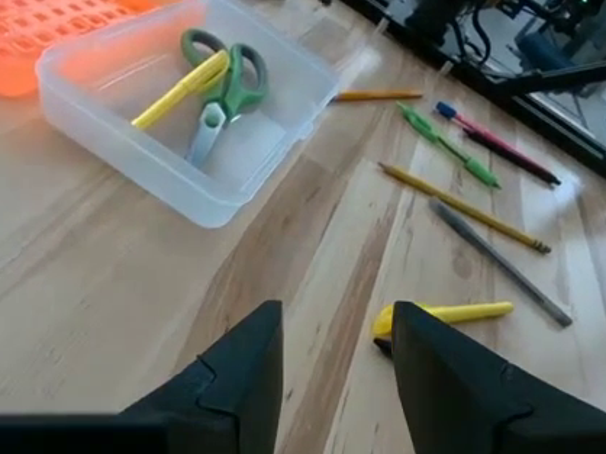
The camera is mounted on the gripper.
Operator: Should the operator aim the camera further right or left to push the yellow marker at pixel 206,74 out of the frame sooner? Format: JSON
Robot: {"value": "right"}
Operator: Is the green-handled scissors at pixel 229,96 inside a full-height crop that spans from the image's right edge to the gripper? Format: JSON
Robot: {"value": "no"}
